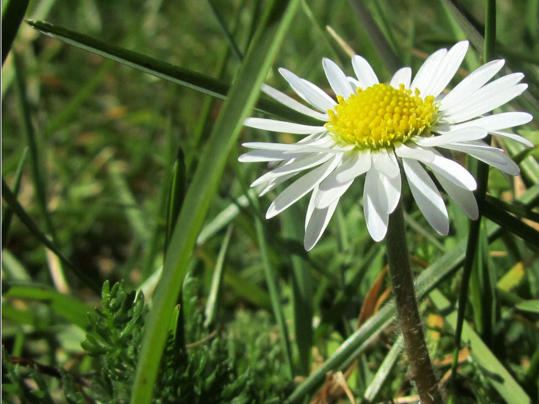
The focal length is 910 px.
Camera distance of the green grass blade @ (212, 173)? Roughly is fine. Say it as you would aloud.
Two inches
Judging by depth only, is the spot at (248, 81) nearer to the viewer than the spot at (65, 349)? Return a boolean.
True
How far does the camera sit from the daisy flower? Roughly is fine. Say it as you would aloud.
Three inches
